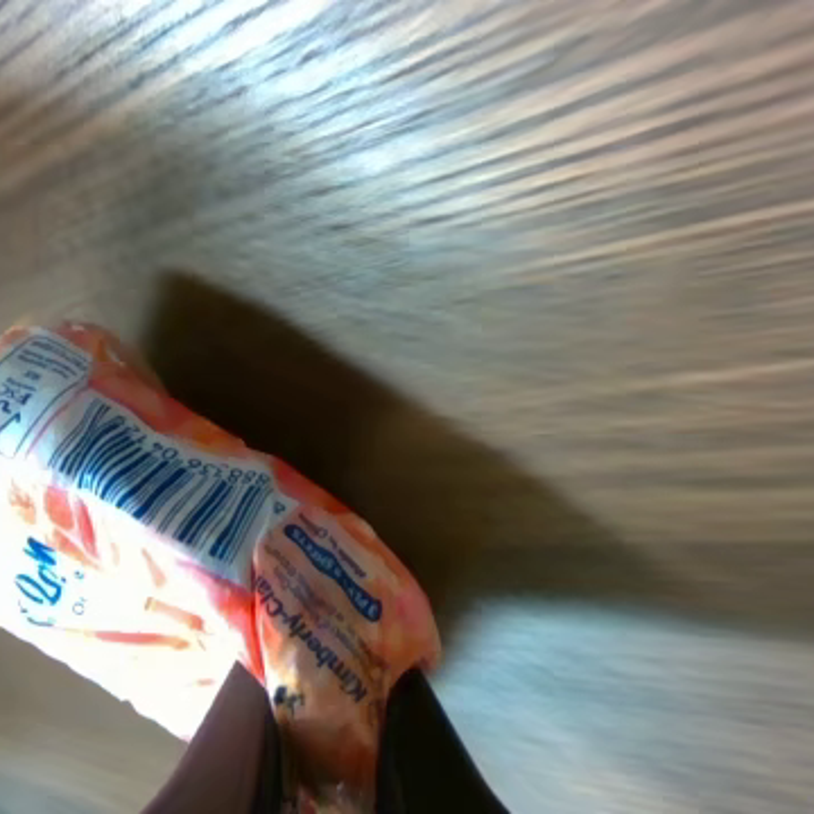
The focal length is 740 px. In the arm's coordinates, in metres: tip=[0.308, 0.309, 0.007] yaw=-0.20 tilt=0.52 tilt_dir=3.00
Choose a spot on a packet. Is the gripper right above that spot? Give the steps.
Packet: at (157, 543)
Going straight down, the gripper lands at: (391, 592)
Error right in the picture ~ -0.018 m
Error up in the picture ~ 0.021 m
Picture right, in the arm's axes = (cos(yaw), sin(yaw)) = (cos(-0.20), sin(-0.20)) = (0.980, -0.199)
Picture up, in the arm's axes = (-sin(yaw), cos(yaw)) = (0.199, 0.980)
Move = error right * picture right + error up * picture up = -0.018 * (0.980, -0.199) + 0.021 * (0.199, 0.980) = (-0.013, 0.024) m
Target = tip + move = (0.308, 0.309) + (-0.013, 0.024) = (0.295, 0.333) m
Distance to move = sqrt((-0.013)**2 + 0.024**2) = 0.027 m
Lined up (within 0.02 m)? 0.027 >= 0.02, so no
